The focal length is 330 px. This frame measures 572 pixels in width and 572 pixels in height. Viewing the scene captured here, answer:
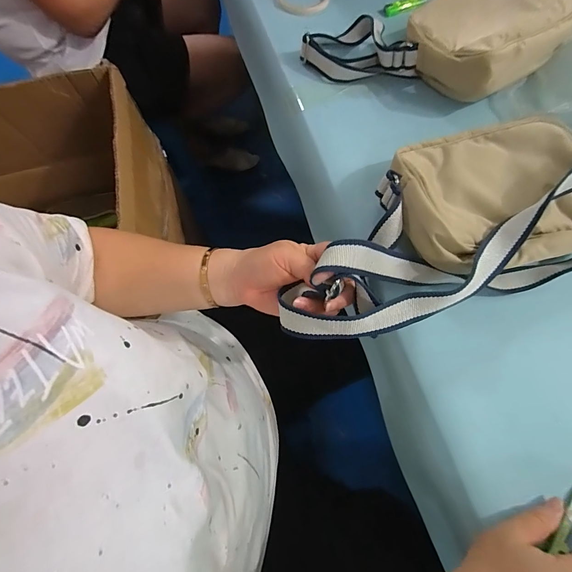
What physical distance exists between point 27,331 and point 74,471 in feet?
0.284

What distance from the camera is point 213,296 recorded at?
362 mm

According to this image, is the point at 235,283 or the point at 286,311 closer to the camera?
the point at 286,311

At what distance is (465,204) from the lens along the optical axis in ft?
1.186

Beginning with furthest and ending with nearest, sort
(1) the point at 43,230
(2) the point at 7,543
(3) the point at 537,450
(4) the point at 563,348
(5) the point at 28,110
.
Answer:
(5) the point at 28,110
(4) the point at 563,348
(3) the point at 537,450
(1) the point at 43,230
(2) the point at 7,543

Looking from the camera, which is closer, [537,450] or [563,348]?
[537,450]

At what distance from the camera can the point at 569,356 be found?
348 mm

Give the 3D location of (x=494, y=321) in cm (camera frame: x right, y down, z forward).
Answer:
(23.5, 4.0, 36.3)

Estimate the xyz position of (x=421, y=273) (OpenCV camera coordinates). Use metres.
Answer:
(0.146, -0.014, 0.350)

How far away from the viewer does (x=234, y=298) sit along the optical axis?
357mm

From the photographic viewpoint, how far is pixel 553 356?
0.349 metres

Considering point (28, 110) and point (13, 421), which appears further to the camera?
point (28, 110)

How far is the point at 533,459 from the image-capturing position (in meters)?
0.309

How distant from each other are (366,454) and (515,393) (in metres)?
0.702

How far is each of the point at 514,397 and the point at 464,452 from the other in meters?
0.084

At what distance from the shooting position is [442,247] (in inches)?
12.79

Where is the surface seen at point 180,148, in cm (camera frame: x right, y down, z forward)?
(-32.1, -42.6, 103.2)

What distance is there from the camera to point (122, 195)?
497 millimetres

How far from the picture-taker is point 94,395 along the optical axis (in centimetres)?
21.6

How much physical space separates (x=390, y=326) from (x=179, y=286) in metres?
0.219

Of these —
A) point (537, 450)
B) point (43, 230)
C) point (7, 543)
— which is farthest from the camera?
point (537, 450)

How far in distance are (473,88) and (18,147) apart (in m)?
0.852

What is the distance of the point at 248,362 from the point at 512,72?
53.1cm
